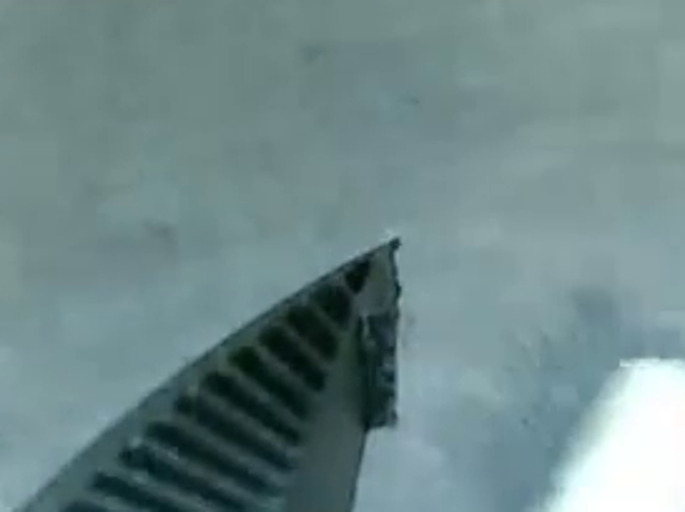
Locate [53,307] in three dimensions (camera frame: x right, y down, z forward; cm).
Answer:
(-6.9, 1.2, 28.6)

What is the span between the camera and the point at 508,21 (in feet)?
0.768

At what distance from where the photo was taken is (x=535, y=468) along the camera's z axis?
232mm

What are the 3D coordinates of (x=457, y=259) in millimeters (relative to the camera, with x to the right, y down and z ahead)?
(24, 1, 239)

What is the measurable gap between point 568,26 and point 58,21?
0.427ft

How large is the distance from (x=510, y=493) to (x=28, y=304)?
128 millimetres

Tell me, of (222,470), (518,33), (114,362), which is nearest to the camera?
(222,470)

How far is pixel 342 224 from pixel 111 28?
0.258 ft

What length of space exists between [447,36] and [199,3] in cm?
6.4

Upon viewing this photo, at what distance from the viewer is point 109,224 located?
0.278m

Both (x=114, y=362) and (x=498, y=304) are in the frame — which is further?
(x=114, y=362)

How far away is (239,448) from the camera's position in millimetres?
103

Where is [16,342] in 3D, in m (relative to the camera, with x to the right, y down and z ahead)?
(-0.079, 0.020, 0.291)

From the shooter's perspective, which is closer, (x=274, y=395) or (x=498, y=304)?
(x=274, y=395)

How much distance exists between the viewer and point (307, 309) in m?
0.120

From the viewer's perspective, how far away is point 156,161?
272 millimetres

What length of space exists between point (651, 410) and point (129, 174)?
0.449 feet

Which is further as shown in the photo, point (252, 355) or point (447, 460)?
point (447, 460)

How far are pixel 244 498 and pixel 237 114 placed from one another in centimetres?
17.3

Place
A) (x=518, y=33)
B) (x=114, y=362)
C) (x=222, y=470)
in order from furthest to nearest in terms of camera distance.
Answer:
(x=114, y=362) → (x=518, y=33) → (x=222, y=470)

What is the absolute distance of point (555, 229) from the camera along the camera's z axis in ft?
0.753

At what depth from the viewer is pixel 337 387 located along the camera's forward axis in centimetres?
11.4

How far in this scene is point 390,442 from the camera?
24.7cm
